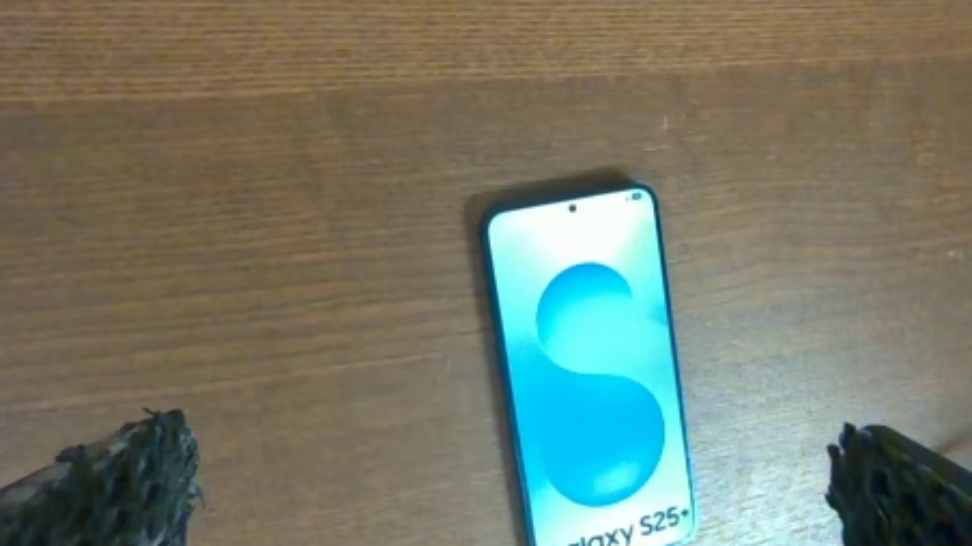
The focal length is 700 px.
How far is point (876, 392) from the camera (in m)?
0.347
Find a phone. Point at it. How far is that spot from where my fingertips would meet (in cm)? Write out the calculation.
Where the fingertips would meet: pixel (519, 456), depth ≈ 9.5 cm
Phone: pixel (575, 248), depth ≈ 28.4 cm
Ahead = object depth − fingertip depth = 28.4 − 9.5 = 18.9 cm
Right of the fingertips ≈ 2.1 cm
Down from the fingertips ≈ -1.8 cm
Straight-line distance = √(ahead² + right² + down²) = √(18.9² + 2.1² + (-1.8)²) = 19.1 cm
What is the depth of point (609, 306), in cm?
28.9
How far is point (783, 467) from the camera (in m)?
0.331
